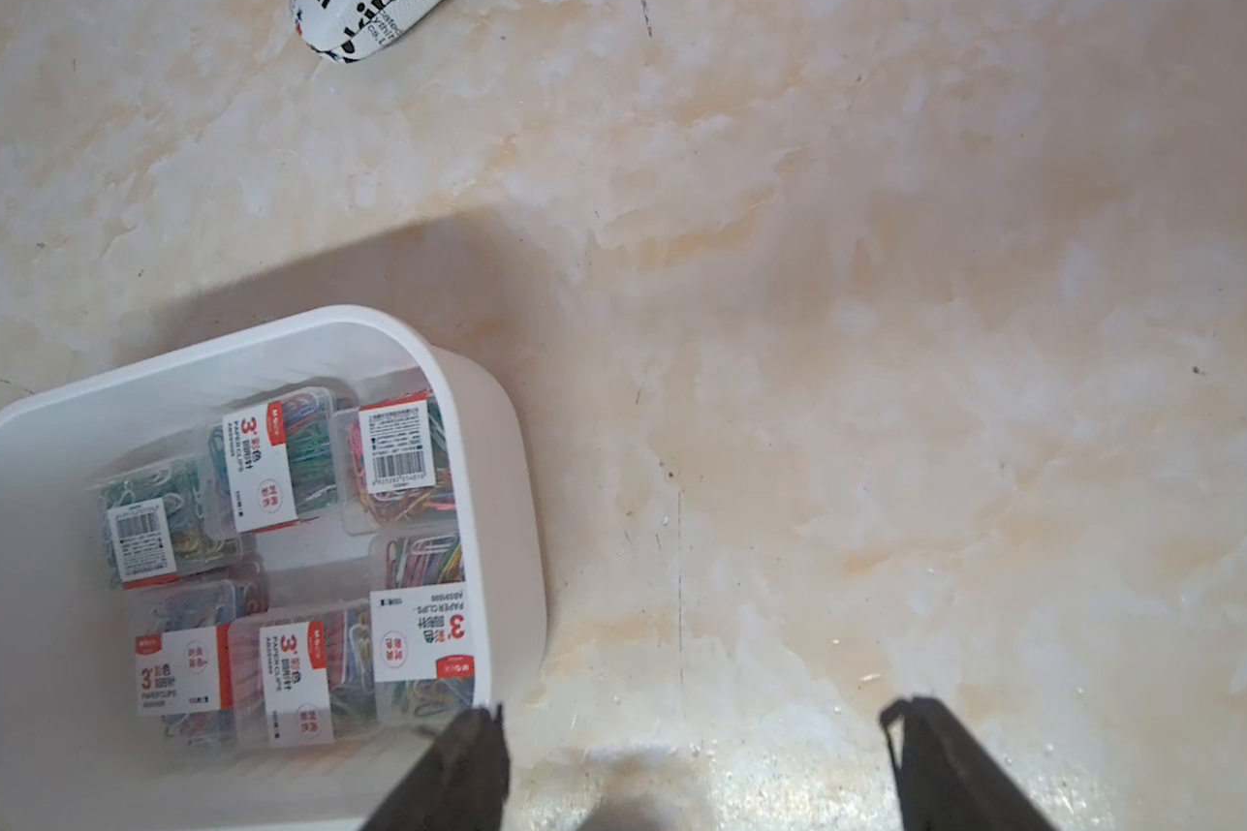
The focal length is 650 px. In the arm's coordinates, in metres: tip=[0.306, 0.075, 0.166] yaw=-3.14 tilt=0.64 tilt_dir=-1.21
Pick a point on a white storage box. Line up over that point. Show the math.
White storage box: pixel (76, 786)
Going straight down, the gripper lands at: (801, 588)
Gap right in the picture: about -0.305 m
Gap up in the picture: about -0.086 m
Picture right, in the arm's axes = (cos(yaw), sin(yaw)) = (cos(-3.14), sin(-3.14)) = (-1.000, -0.002)
Picture up, in the arm's axes = (-sin(yaw), cos(yaw)) = (0.002, -1.000)
Move = gap right * picture right + gap up * picture up = -0.305 * (-1.000, -0.002) + (-0.086) * (0.002, -1.000) = (0.305, 0.087) m
Goal = tip + move = (0.306, 0.075) + (0.305, 0.087) = (0.611, 0.162) m
Length of the move = sqrt(0.305^2 + 0.087^2) = 0.317 m
Lined up already (within 0.02 m)? 0.317 >= 0.02, so no
